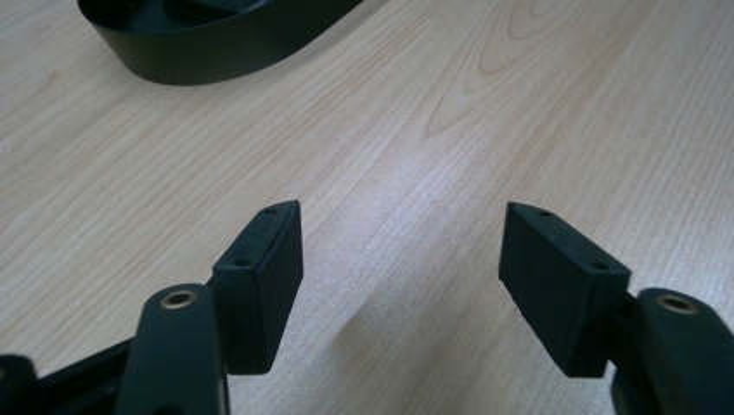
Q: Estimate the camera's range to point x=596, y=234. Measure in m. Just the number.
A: 0.127
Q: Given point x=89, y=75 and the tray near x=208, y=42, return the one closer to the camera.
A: tray near x=208, y=42
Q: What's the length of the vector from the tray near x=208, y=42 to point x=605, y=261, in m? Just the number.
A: 0.187
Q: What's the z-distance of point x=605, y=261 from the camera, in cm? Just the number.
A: 6.8
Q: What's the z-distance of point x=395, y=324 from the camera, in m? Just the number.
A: 0.120
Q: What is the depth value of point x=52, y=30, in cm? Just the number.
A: 25.8
